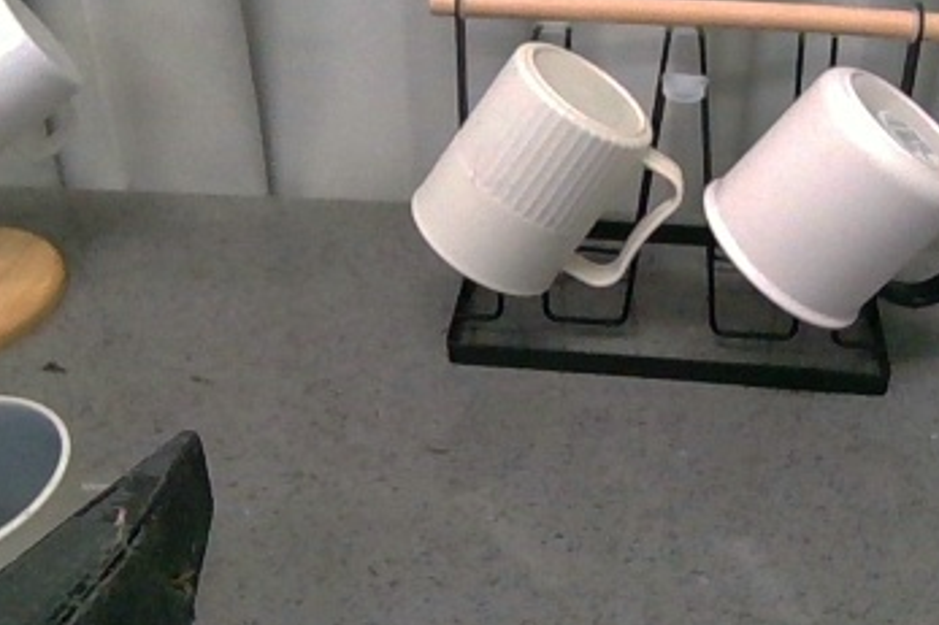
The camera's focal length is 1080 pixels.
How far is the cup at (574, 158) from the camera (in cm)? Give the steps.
Real size ≈ 11.4 cm
Endpoints: (485, 286), (623, 89)
Size in the image = √((623 - 485)² + (286 - 89)²) = 241 px
Depth = focal length × real size / size in the image = 1080 × 11.4 / 241 = 51.1 cm
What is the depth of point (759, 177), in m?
0.49
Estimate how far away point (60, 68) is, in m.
0.55
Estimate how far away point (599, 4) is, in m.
0.53
